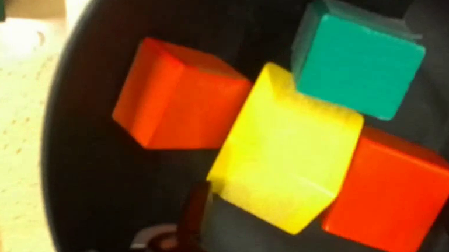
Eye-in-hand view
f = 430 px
> Would the red-orange block @ <393, 195> turn out narrow enough for fingers spreading to 2 inches? (Y/N)
Y
> From the camera's view, does the yellow block @ <288, 154> sit to the right or to the left of the red-orange block @ <393, 195>?
left
> Getting the green block @ <361, 64> to the yellow block @ <288, 154> means moving it which way on screen, right or left?
left
> To get the green block @ <361, 64> onto the yellow block @ <288, 154>, is the required image direction down or up?
down
> Which direction in the image, down or up, should the yellow block @ <288, 154> be moved toward the red-orange block @ <393, 195>?
down
